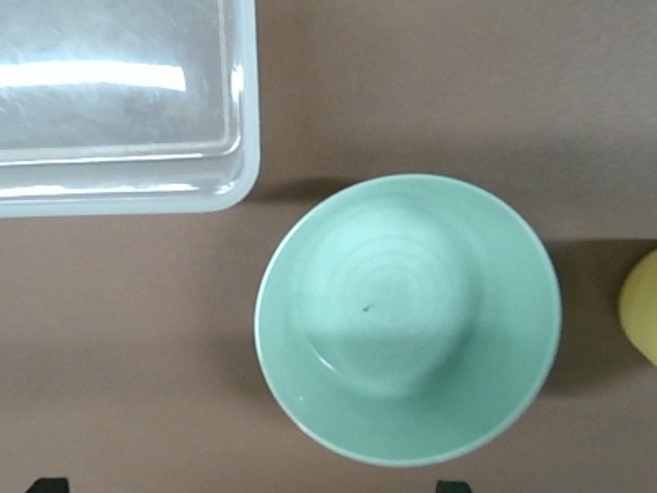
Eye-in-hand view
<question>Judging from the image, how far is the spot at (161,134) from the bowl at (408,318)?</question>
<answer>13.7cm</answer>
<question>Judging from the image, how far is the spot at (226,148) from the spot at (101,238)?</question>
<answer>6.9cm</answer>
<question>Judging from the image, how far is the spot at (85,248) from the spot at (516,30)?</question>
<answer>20.8cm</answer>
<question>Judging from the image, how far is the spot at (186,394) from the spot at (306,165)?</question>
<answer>12.1cm</answer>
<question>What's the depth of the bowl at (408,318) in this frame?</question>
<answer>29.2cm</answer>
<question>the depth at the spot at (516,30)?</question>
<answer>27.4cm</answer>
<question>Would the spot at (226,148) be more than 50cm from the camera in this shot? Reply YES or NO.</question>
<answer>NO</answer>
